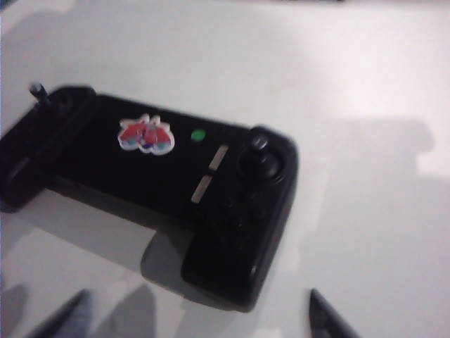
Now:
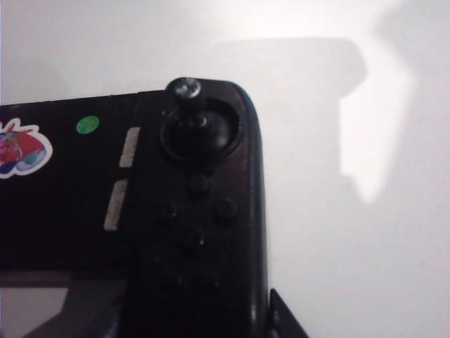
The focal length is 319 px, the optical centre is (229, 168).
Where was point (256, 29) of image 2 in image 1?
[357, 91]
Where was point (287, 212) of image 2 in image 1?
[346, 210]
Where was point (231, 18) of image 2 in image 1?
[340, 79]
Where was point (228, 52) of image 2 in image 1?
[332, 101]
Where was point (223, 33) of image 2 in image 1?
[332, 87]
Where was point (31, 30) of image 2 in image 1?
[201, 53]
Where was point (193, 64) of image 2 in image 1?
[306, 102]
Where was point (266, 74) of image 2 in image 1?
[355, 121]
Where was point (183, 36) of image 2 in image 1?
[303, 83]
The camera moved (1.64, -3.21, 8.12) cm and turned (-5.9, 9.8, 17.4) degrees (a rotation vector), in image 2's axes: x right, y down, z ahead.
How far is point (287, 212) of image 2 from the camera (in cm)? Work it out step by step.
Match in image 1: (346, 210)
Lens distortion: small
Corrected for the turn = (346, 210) rotated by (5.9, -9.8, -17.4) degrees = (290, 149)
Shift in y = 149 - 212 = -63 px
Pixels from centre = 149 - 168 = -19 px
Depth = (focal length × move down - pixels from centre × move ahead) / shift = (319 × (-3.21) - (-19) × 8.12) / (-63) = (-1023.99 - (-154.28)) / (-63) = -869.71 / (-63) = 13.8 cm
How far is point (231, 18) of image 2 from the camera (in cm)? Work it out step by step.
Match in image 1: (340, 79)
Lens distortion: small
Corrected for the turn = (340, 79) rotated by (5.9, -9.8, -17.4) degrees = (249, 25)
Shift in x = 249 - 231 = 18 px
Pixels from centre = 249 - 229 = 20 px
Depth = (focal length × move right - pixels from centre × move ahead) / shift = (319 × 1.64 - 20 × 8.12) / 18 = (523.16 - 162.4) / 18 = 360.76 / 18 = 20.0 cm
